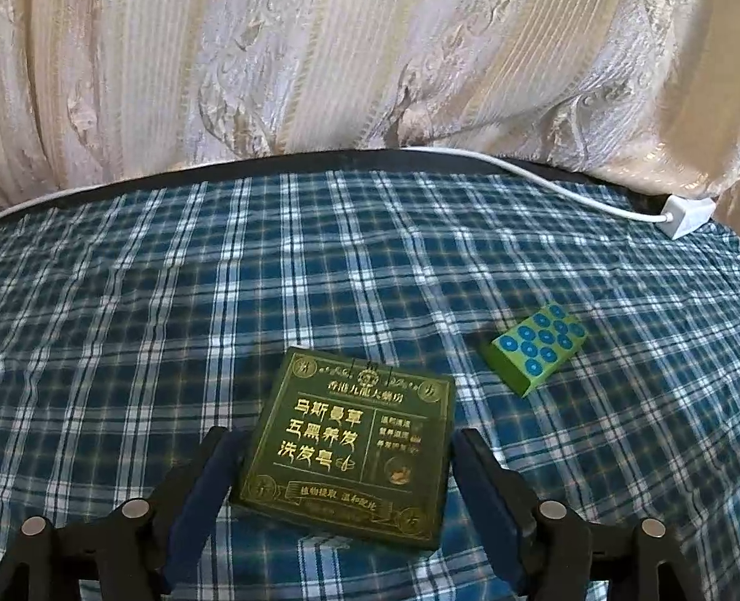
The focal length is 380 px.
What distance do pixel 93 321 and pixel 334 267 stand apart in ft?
0.486

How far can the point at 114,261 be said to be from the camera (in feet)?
0.699

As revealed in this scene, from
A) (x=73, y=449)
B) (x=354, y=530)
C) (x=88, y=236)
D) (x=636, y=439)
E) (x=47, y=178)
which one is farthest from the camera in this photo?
(x=47, y=178)

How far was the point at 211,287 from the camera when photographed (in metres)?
0.202

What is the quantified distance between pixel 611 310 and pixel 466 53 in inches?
9.46

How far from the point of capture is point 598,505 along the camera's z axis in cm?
12.8

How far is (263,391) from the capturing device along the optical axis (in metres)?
0.159

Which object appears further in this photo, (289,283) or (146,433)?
(289,283)

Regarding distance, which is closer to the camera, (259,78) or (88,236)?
(88,236)

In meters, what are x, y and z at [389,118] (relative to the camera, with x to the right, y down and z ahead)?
(0.020, -0.167, 0.318)

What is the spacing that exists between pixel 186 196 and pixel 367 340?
202 mm

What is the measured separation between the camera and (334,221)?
0.839 ft

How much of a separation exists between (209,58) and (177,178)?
0.115 m

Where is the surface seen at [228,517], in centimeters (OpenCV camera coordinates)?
(-5.2, 8.0, 11.7)

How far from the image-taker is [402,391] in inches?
5.12

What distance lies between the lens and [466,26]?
255 millimetres

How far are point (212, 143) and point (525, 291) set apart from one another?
290mm

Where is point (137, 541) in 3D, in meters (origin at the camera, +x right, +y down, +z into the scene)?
(-0.046, 0.048, 0.054)

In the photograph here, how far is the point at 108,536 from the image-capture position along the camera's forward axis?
5.2cm

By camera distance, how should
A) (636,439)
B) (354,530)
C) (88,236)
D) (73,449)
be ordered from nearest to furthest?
(354,530)
(73,449)
(636,439)
(88,236)

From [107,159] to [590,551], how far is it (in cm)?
41.7

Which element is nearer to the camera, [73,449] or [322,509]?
[322,509]

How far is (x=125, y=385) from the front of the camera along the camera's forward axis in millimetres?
150
